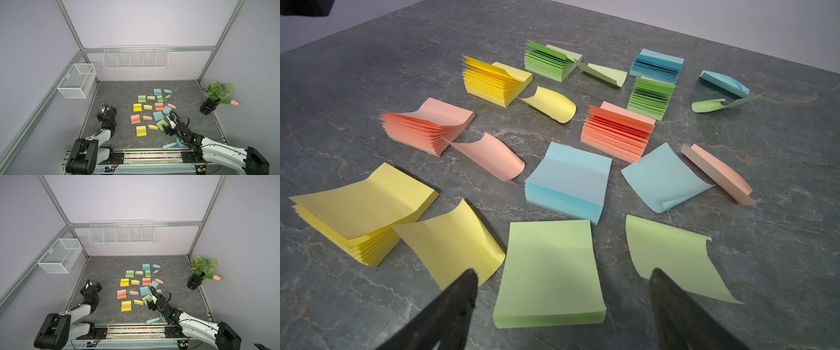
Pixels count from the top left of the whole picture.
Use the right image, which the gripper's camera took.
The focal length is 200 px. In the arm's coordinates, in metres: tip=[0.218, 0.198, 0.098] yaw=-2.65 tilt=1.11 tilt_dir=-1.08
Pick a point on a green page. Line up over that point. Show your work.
Green page: at (670, 254)
Where the gripper would land: (563, 299)
Error right in the image ≈ 0.097 m
Error up in the image ≈ 0.034 m
Image right, in the arm's axes = (cos(yaw), sin(yaw)) = (cos(-2.65), sin(-2.65)) = (-0.882, -0.472)
Image up, in the arm's axes = (-sin(yaw), cos(yaw)) = (0.472, -0.882)
Move = error right · image right + error up · image up = 0.097 · (-0.882, -0.472) + 0.034 · (0.472, -0.882) = (-0.070, -0.076) m
New position = tip + move = (0.218, 0.198) + (-0.070, -0.076) = (0.148, 0.122) m
Distance to move = √((-0.070)² + (-0.076)²) = 0.103 m
Lined up already (within 0.02 m)? 0.103 ≥ 0.02, so no
